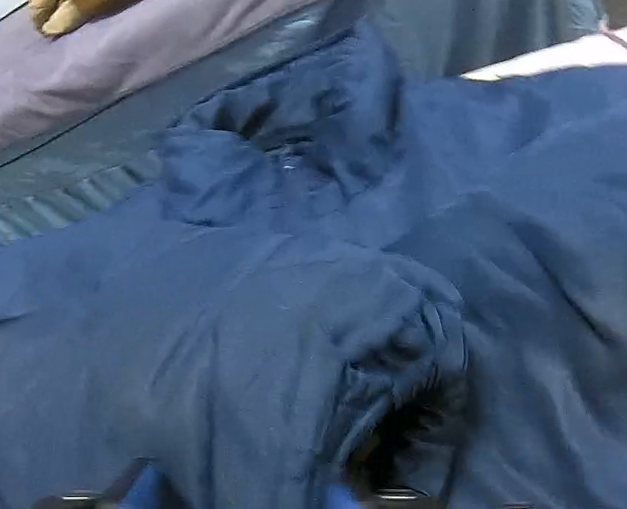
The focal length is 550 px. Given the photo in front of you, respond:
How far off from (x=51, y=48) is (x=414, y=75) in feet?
2.084

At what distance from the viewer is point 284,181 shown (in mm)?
315

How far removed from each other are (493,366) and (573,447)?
3.8 cm

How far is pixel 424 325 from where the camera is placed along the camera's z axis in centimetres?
13.9

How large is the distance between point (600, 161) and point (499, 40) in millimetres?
530

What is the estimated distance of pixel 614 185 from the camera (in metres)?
0.175

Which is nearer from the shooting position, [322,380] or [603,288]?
[322,380]

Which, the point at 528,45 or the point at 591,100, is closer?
the point at 591,100

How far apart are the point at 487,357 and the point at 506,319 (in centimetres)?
1.4

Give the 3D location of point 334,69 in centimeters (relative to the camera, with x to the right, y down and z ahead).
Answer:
(1.5, -11.3, 32.3)

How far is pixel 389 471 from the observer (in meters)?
0.165

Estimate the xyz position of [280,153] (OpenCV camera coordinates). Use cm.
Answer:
(-1.9, -6.2, 33.7)

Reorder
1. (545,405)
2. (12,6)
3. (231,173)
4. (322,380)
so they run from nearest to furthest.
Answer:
(322,380)
(545,405)
(231,173)
(12,6)

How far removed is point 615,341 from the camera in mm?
158

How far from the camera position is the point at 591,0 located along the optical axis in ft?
2.166

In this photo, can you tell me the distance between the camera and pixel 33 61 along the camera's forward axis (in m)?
0.871

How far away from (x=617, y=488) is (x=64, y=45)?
951mm

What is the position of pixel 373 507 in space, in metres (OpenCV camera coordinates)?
(0.011, 0.043, 0.088)

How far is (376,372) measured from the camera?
5.18 inches

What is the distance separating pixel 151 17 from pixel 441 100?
52.7cm

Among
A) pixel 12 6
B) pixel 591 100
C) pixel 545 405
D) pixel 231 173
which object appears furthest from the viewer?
pixel 12 6

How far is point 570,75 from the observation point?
263mm

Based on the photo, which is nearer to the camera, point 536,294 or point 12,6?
point 536,294
